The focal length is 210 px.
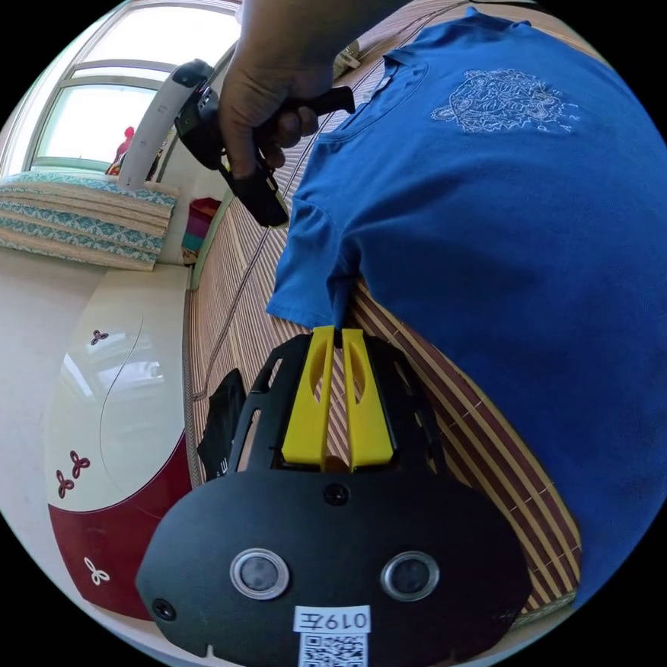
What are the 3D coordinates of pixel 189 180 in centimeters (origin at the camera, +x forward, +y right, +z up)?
(151.9, -144.3, 152.3)

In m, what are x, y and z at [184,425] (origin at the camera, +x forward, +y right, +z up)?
(1.022, -0.881, -0.548)

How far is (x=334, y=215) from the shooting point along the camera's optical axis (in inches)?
13.34

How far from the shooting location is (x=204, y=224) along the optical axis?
1.932 metres

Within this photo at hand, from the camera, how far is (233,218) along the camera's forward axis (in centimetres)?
117.2

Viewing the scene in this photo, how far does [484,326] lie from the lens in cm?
17.3

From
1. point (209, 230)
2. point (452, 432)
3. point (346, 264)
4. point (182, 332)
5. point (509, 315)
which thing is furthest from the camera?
point (209, 230)

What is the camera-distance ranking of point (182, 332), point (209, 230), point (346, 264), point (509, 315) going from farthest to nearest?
point (209, 230) > point (182, 332) > point (346, 264) > point (509, 315)

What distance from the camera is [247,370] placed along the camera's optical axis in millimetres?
632

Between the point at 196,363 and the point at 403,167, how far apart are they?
1.495 metres

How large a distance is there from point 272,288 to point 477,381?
52.4 centimetres

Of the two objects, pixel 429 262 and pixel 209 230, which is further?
pixel 209 230

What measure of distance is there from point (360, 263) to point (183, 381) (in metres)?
1.396

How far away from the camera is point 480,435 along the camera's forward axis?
0.557 feet

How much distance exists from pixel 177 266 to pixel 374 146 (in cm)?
270.1

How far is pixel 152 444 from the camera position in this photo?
860 mm

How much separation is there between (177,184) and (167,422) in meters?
2.150

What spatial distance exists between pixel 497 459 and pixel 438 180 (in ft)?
1.078

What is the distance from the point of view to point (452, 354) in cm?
19.7

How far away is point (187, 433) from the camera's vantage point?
933mm

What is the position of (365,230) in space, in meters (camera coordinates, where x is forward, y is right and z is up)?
(0.268, 0.044, 0.139)

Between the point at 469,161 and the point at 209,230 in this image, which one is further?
the point at 209,230

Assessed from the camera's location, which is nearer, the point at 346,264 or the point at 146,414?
the point at 346,264
